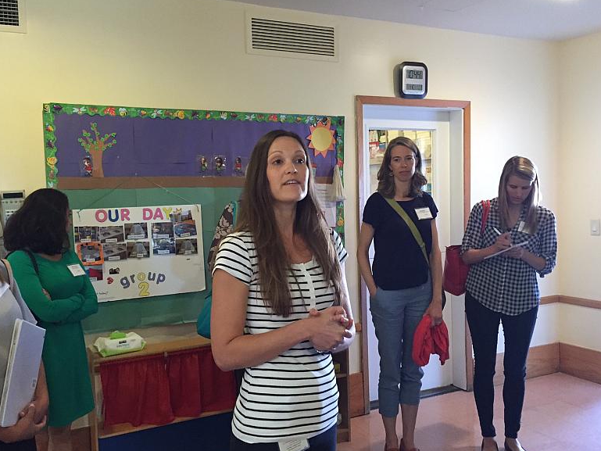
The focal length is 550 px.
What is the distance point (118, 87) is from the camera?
9.43 ft

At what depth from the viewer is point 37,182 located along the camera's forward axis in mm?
2691

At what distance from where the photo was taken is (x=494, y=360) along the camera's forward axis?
2.87 meters

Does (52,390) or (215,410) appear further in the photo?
(215,410)

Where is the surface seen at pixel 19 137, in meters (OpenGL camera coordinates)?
(-1.37, 0.43, -2.65)

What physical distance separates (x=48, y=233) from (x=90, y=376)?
790 millimetres

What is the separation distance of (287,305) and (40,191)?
1559 mm

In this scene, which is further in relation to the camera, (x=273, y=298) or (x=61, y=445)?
(x=61, y=445)

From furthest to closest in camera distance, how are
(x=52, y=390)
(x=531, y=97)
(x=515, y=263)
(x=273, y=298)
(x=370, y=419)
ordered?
1. (x=531, y=97)
2. (x=370, y=419)
3. (x=515, y=263)
4. (x=52, y=390)
5. (x=273, y=298)

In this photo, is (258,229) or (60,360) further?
(60,360)

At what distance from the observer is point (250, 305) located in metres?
1.32

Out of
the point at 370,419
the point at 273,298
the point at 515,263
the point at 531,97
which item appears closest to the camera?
the point at 273,298

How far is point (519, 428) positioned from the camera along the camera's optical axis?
9.68 ft

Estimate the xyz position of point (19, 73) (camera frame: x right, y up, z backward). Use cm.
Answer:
(-137, 74, -265)

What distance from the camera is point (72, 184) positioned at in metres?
2.75

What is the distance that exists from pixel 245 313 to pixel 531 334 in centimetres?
200

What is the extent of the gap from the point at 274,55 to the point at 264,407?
8.15ft

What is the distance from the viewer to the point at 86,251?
109 inches

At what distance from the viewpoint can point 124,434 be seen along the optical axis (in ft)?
8.63

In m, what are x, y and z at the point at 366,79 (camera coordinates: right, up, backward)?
(0.43, 0.95, -3.63)

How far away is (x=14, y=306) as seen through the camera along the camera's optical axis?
1.52m

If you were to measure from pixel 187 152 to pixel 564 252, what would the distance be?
3.11m

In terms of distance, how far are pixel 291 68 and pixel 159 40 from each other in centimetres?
82
